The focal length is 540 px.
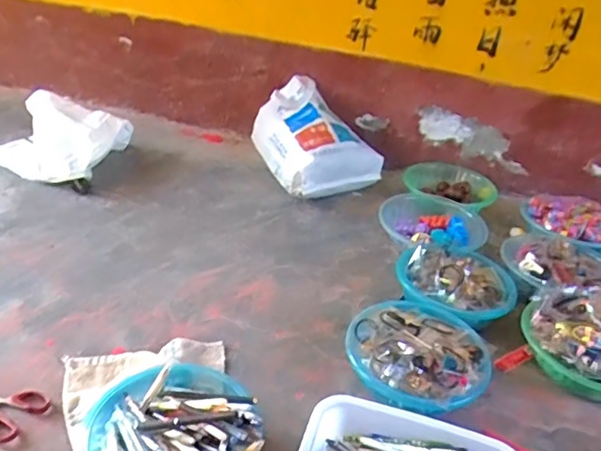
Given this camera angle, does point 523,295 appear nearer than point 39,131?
Yes

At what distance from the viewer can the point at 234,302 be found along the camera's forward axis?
1.036 meters

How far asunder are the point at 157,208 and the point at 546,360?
35.16 inches

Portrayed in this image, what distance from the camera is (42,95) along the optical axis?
5.049 ft

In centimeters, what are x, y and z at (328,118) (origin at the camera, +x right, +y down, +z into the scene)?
(8.0, -30.2, 152.9)

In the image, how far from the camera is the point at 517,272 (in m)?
1.137

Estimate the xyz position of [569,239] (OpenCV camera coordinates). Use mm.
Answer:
(611, 32, 1235)

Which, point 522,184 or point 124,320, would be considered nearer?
point 124,320

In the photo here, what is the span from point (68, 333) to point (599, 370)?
0.879 m

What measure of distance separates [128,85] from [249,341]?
1.187m

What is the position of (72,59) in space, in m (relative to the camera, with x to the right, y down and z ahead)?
(-0.810, -0.589, 1.931)

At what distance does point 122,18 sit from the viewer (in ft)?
5.760

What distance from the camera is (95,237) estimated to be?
3.907 ft

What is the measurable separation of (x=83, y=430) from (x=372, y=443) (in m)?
0.409

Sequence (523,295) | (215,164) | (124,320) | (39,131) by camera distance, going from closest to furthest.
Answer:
1. (124,320)
2. (523,295)
3. (39,131)
4. (215,164)

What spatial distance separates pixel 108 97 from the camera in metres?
1.866

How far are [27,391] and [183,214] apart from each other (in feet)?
1.822

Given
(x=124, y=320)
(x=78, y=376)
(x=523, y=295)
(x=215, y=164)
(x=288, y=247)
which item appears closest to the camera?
(x=78, y=376)

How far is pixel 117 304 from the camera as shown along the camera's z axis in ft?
3.359

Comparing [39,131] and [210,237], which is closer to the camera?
[210,237]

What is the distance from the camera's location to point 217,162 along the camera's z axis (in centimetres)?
165.4

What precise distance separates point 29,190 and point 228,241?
0.532 metres

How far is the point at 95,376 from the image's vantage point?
86.4cm
